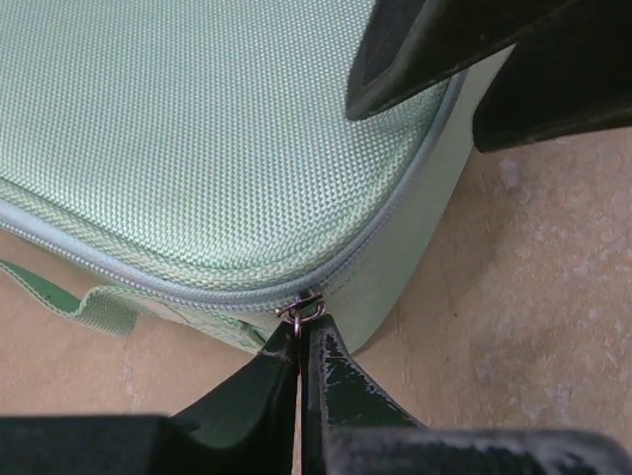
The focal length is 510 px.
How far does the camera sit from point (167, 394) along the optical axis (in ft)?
0.70

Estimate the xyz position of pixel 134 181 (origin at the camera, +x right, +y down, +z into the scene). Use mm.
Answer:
(-50, -15, 144)

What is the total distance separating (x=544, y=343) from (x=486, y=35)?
0.15 meters

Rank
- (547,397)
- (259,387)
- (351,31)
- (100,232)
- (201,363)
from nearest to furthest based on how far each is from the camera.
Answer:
(259,387) < (100,232) < (351,31) < (547,397) < (201,363)

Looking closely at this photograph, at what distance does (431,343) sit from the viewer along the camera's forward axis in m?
0.20

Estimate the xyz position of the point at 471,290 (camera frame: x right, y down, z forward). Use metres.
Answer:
(0.063, 0.021, 0.206)

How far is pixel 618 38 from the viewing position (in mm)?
102

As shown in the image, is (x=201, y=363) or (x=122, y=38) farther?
(x=201, y=363)

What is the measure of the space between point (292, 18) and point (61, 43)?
0.247ft

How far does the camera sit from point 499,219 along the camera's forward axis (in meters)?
0.22

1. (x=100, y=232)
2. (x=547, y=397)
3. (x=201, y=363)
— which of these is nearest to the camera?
(x=100, y=232)

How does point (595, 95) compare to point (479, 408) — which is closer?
point (595, 95)

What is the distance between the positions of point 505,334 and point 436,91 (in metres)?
0.10

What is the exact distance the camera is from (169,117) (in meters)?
0.15

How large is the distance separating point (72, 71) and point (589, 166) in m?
0.20

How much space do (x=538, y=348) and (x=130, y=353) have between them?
0.17m

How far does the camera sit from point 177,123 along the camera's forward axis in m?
0.15

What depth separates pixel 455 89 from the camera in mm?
148

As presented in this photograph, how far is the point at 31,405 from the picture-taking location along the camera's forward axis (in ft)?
0.73

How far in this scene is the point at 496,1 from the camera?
73mm

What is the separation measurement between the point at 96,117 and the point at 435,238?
13.8 centimetres

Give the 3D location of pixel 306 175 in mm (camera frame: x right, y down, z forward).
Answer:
(-2, -17, 140)

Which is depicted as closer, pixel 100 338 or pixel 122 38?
pixel 122 38
